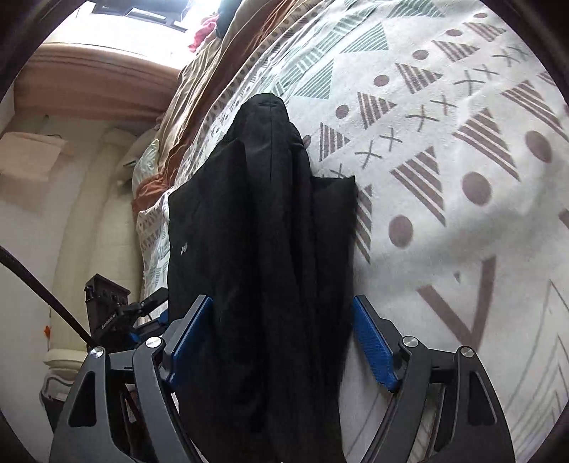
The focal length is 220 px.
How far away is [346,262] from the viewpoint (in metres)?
0.132

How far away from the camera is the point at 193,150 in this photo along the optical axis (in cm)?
58.8

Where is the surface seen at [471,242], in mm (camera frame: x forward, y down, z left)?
(74, -2, -85)

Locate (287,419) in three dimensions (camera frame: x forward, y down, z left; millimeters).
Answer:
(102, 99, -5)

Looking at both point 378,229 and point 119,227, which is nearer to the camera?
point 378,229

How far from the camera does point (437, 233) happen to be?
0.291 feet

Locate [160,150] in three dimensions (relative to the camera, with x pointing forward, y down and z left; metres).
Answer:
(1.006, -0.513, 0.630)

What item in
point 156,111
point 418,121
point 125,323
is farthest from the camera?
point 156,111

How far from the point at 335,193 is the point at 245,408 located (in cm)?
14.7

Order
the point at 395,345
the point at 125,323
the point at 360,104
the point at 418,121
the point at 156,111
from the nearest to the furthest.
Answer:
the point at 395,345
the point at 418,121
the point at 360,104
the point at 125,323
the point at 156,111

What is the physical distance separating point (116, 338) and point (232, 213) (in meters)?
0.274

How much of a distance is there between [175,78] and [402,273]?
1.656 meters

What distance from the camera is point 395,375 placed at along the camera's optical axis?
0.062m

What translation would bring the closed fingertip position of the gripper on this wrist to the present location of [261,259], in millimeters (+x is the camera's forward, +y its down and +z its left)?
(2, -30, 11)

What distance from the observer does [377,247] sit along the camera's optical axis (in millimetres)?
118

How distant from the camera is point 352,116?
15.7 cm

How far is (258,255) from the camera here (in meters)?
0.132

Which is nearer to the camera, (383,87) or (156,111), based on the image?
(383,87)

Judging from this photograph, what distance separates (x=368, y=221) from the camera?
127mm

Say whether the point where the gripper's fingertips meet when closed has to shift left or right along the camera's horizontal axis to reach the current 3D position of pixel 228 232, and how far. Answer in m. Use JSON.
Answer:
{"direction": "left", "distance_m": 0.031}

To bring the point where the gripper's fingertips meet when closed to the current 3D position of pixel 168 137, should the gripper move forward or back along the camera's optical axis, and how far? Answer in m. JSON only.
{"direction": "forward", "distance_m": 0.845}

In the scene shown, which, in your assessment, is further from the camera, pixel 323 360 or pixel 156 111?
pixel 156 111

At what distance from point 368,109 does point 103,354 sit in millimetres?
220

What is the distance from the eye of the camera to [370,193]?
130 millimetres

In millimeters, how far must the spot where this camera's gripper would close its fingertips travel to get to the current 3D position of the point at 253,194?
74

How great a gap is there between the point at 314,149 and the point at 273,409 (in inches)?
7.88
